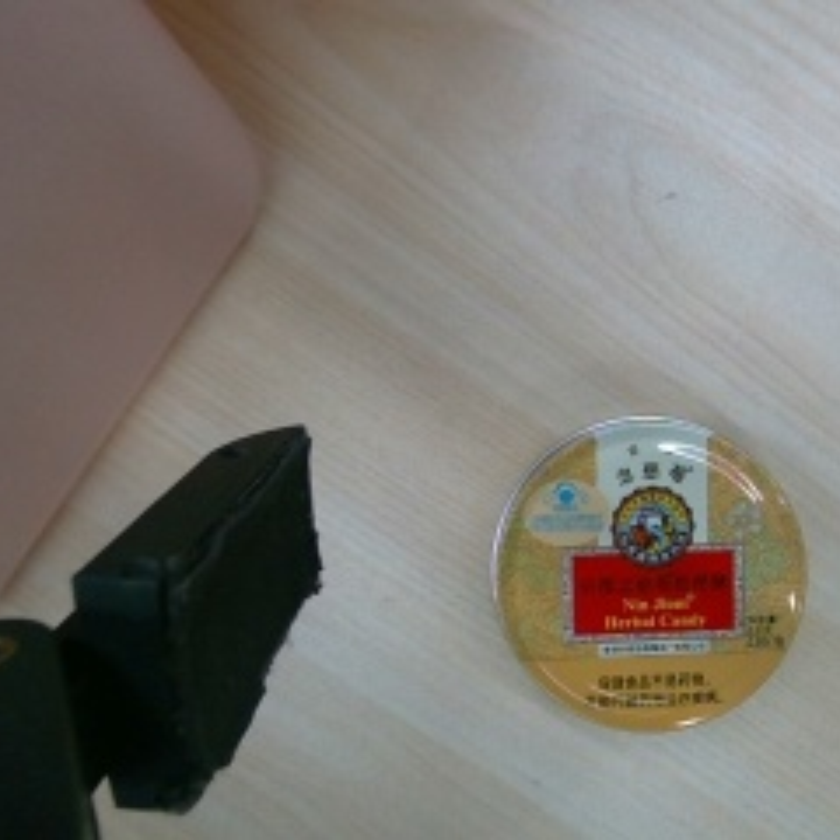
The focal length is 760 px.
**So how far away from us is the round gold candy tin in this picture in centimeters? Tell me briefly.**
Estimated at 16.7 cm.

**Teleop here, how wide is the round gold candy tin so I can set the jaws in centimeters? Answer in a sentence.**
It's about 7.0 cm across.

